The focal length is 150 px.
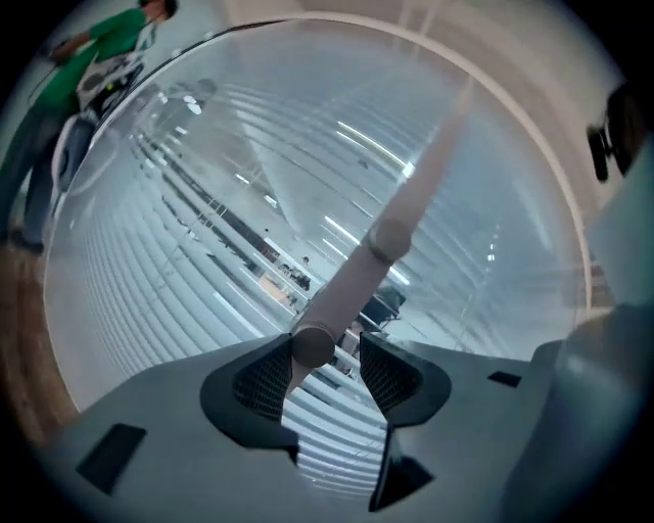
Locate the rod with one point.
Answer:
(376, 258)

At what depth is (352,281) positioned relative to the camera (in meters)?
0.114

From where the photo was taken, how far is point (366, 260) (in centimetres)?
11.6

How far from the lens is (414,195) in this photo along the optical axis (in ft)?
0.406

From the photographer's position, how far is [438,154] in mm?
136

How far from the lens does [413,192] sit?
124mm
